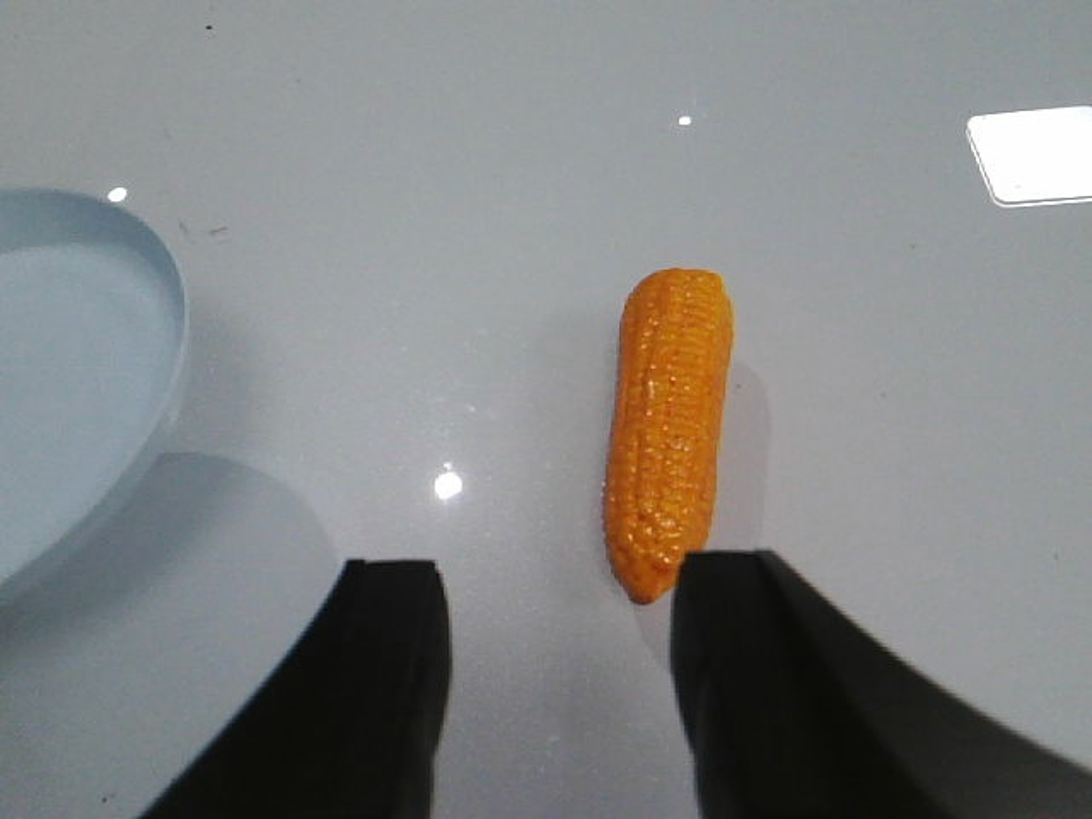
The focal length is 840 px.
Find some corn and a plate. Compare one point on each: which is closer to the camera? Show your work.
Corn: at (676, 316), depth ≈ 31.7 cm
Plate: at (92, 290), depth ≈ 36.0 cm
Depths: 31.7 < 36.0
Closer: corn
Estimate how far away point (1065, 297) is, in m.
0.350
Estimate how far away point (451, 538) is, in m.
0.325
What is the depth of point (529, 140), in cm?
46.4
